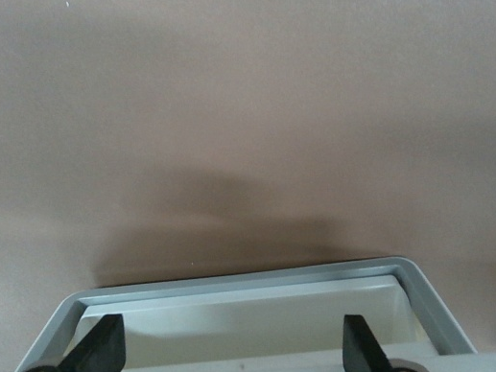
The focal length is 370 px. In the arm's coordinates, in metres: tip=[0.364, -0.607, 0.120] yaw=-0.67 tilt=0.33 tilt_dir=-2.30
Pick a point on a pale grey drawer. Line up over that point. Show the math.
Pale grey drawer: at (255, 283)
Spot straight below the gripper: (246, 208)
Offset right in the picture ≈ 0.006 m
Offset up in the picture ≈ -0.060 m
Picture right, in the arm's axes = (cos(yaw), sin(yaw)) = (cos(-0.67), sin(-0.67)) = (0.784, -0.621)
Picture up, in the arm's axes = (-sin(yaw), cos(yaw)) = (0.621, 0.784)
Move = offset right × picture right + offset up × picture up = 0.006 × (0.784, -0.621) + (-0.060) × (0.621, 0.784) = (-0.033, -0.051) m
Goal = tip + move = (0.364, -0.607) + (-0.033, -0.051) = (0.331, -0.658) m
Distance to move = √((-0.033)² + (-0.051)²) = 0.061 m
Already lined up (within 0.02 m)? 0.061 ≥ 0.02, so no
